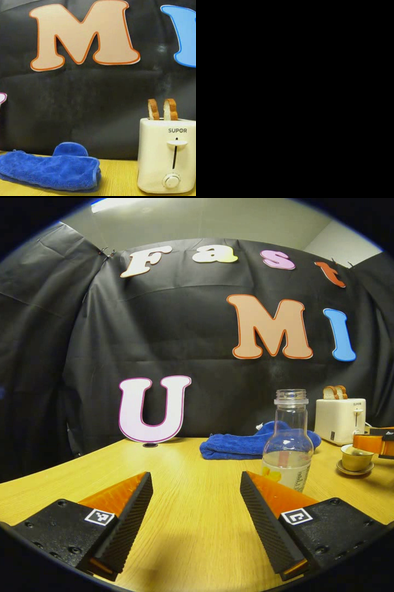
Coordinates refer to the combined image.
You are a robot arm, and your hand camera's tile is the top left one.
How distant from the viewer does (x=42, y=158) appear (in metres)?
0.42

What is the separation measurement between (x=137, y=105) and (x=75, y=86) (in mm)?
223

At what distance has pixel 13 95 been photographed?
0.60 metres

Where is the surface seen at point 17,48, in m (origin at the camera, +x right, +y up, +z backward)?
(-0.316, 0.248, -0.606)

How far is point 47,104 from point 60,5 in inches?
18.78

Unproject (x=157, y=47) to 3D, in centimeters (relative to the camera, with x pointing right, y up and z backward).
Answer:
(21.3, 20.9, -54.6)

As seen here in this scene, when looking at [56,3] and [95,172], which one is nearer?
[95,172]

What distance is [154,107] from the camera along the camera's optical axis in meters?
0.39

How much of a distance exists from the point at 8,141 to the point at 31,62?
1.279 ft

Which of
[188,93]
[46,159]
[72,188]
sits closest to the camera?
[72,188]

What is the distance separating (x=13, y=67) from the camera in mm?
606

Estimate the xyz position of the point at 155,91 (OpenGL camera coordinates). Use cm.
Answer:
(19.5, 3.2, -54.4)

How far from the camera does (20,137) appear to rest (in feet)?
1.97

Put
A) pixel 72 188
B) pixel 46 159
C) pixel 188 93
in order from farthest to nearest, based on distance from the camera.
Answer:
1. pixel 188 93
2. pixel 46 159
3. pixel 72 188

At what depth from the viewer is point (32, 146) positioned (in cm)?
59.5

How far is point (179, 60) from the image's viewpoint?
0.53 m

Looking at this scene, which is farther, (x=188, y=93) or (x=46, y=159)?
(x=188, y=93)

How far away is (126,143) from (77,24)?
52.4 centimetres

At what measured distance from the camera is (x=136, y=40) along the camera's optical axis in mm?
557

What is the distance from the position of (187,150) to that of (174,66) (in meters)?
0.37

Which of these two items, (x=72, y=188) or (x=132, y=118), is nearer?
(x=72, y=188)

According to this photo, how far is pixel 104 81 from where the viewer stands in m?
0.56

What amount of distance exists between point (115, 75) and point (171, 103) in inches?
9.22
